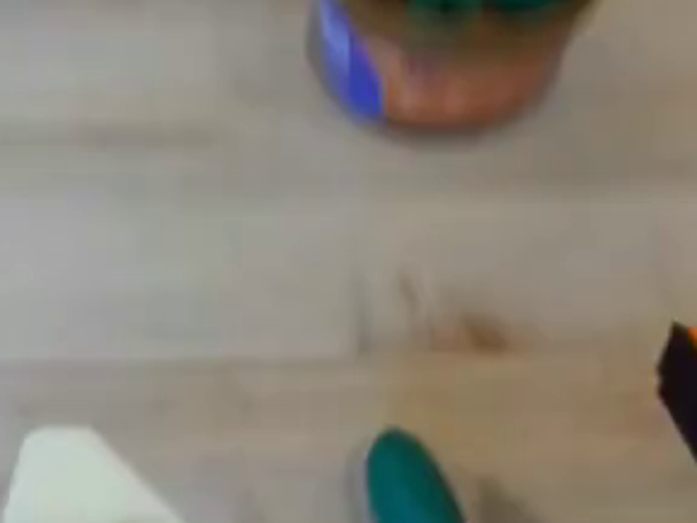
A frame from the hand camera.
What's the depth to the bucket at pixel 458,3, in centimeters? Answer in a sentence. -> The distance from the camera to the bucket at pixel 458,3 is 41.2 centimeters.
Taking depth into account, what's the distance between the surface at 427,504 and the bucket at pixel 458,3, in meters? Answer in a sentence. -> The segment joining the surface at 427,504 and the bucket at pixel 458,3 has a length of 0.221 meters.
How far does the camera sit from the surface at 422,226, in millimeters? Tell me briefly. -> The surface at 422,226 is at a depth of 454 millimeters.
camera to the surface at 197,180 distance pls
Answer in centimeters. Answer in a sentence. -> Along the camera's viewing axis, the surface at 197,180 is 45.6 centimeters out.
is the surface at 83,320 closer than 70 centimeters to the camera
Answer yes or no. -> yes
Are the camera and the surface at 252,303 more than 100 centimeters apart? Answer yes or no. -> no
